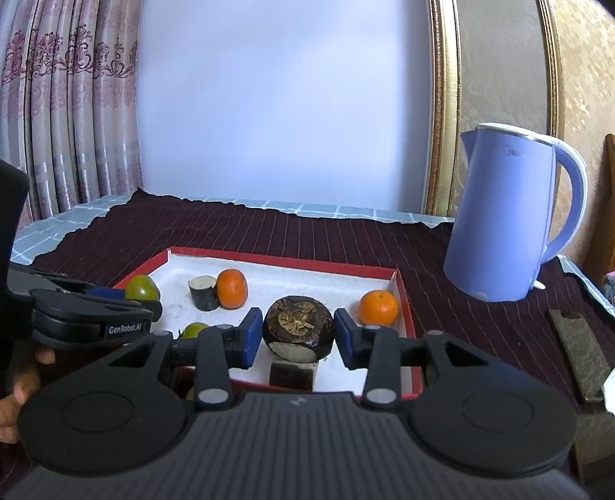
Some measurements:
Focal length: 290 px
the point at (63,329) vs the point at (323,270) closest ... The point at (63,329)
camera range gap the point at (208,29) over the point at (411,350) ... 74 centimetres
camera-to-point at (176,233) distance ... 51 centimetres
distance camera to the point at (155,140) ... 109 centimetres
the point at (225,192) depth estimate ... 106 centimetres
